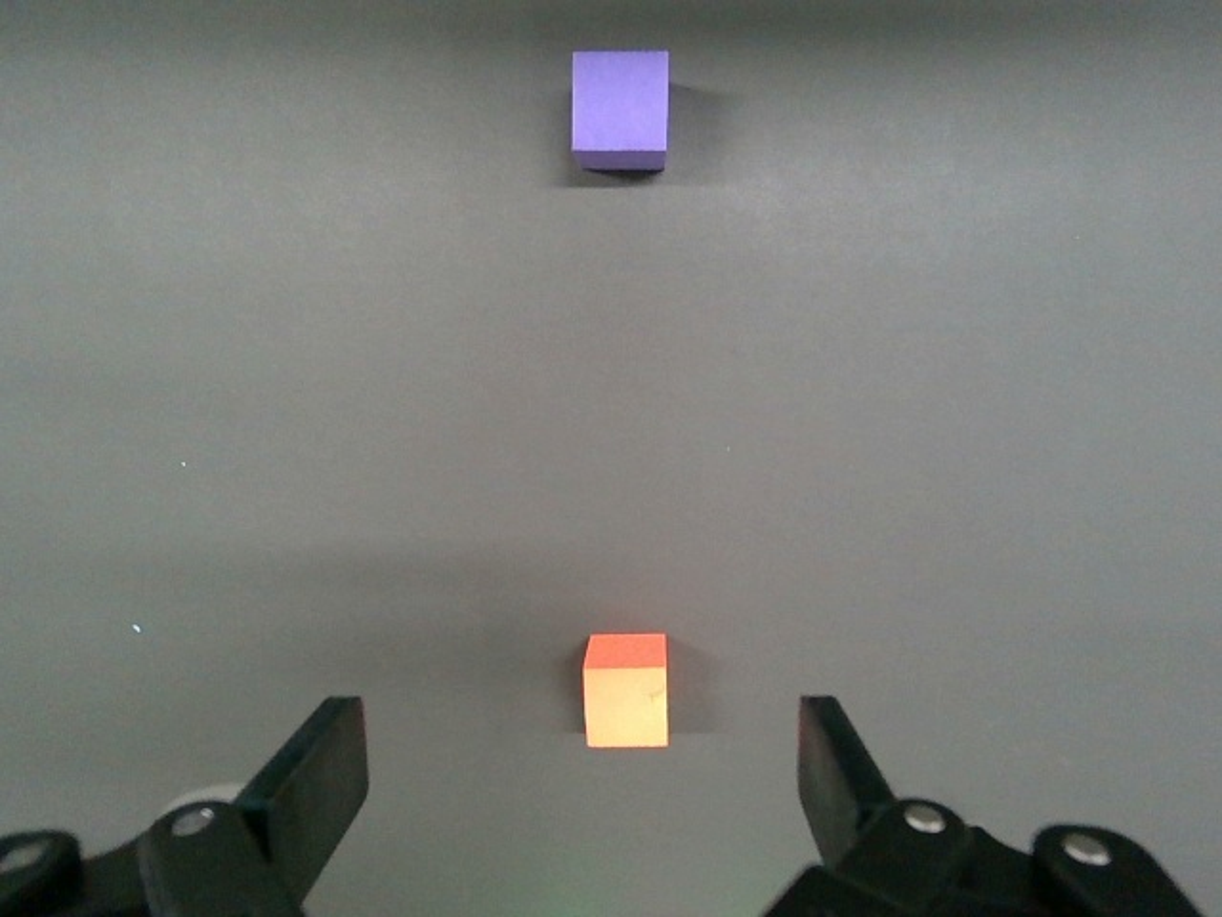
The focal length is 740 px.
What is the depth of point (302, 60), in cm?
52.4
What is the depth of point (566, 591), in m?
0.586
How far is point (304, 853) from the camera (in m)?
0.125
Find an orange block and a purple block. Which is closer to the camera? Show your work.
Orange block: at (625, 663), depth ≈ 54.4 cm
Purple block: at (621, 86), depth ≈ 46.2 cm
Depths: 46.2 < 54.4
Closer to the camera: purple block
